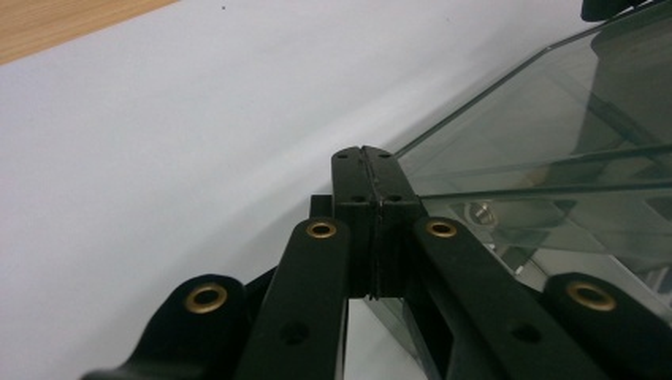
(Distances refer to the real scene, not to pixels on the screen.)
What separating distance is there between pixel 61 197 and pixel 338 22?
0.731ft

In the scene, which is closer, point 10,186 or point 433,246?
point 433,246

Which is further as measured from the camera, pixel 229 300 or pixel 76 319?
pixel 76 319

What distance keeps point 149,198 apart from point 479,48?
0.919ft

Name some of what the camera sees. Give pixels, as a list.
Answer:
- lid (553, 119)

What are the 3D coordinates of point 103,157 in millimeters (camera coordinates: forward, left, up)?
(186, 127, 18)

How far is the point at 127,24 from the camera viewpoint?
0.235 metres

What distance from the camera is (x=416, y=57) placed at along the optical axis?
0.274 metres

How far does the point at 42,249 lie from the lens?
0.159 meters

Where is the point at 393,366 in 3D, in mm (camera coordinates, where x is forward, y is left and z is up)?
(162, -27, -83)

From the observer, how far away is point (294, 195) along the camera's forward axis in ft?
0.644

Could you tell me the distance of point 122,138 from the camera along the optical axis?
194 millimetres

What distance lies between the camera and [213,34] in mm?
245

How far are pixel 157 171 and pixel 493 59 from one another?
0.274 metres

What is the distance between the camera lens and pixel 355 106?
0.776ft

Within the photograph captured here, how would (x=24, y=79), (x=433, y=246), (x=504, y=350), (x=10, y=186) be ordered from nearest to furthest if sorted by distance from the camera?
(x=504, y=350)
(x=433, y=246)
(x=10, y=186)
(x=24, y=79)

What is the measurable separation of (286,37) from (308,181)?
124mm

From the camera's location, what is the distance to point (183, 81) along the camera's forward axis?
0.220m
